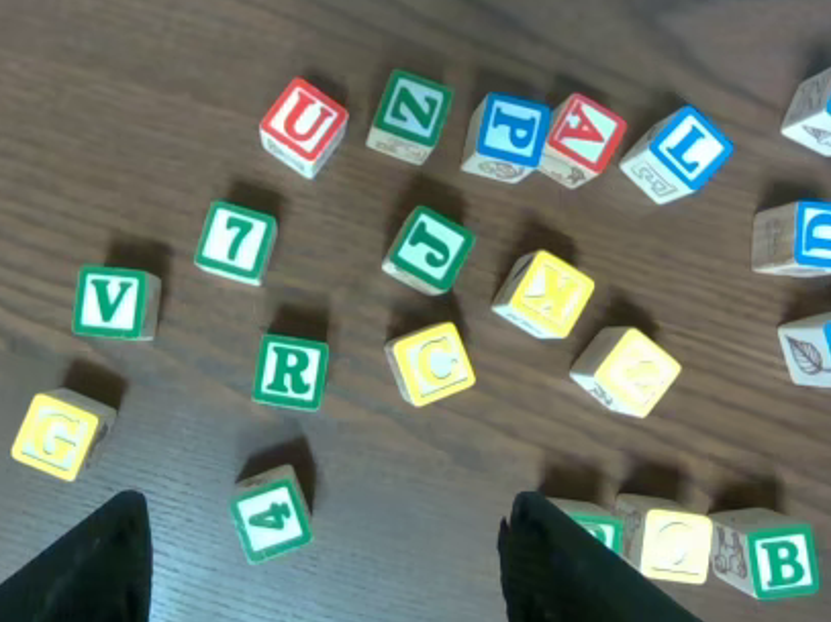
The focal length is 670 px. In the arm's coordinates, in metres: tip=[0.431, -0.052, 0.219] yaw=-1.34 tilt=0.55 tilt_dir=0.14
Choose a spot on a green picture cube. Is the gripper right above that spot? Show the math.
Green picture cube: pixel (286, 380)
Where the gripper would land: (292, 411)
Gap right in the image ~ -0.003 m
Gap up in the image ~ 0.015 m
Image right, in the arm's axes = (cos(yaw), sin(yaw)) = (cos(-1.34), sin(-1.34)) = (0.229, -0.973)
Image up, in the arm's axes = (-sin(yaw), cos(yaw)) = (0.973, 0.229)
Move = gap right * image right + gap up * image up = -0.003 * (0.229, -0.973) + 0.015 * (0.973, 0.229) = (0.014, 0.006) m
Goal = tip + move = (0.431, -0.052) + (0.014, 0.006) = (0.445, -0.046) m
Distance to move = sqrt(0.014**2 + 0.006**2) = 0.015 m
Lined up (within 0.02 m)? 0.015 < 0.02, so yes
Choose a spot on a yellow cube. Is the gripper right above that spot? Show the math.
Yellow cube: pixel (427, 353)
Where the gripper would land: (292, 411)
Gap right in the image ~ 0.059 m
Gap up in the image ~ 0.027 m
Image right, in the arm's axes = (cos(yaw), sin(yaw)) = (cos(-1.34), sin(-1.34)) = (0.229, -0.973)
Image up, in the arm's axes = (-sin(yaw), cos(yaw)) = (0.973, 0.229)
Move = gap right * image right + gap up * image up = 0.059 * (0.229, -0.973) + 0.027 * (0.973, 0.229) = (0.040, -0.051) m
Goal = tip + move = (0.431, -0.052) + (0.040, -0.051) = (0.471, -0.103) m
Distance to move = sqrt(0.040**2 + (-0.051)**2) = 0.065 m
Lined up (within 0.02 m)? 0.065 >= 0.02, so no
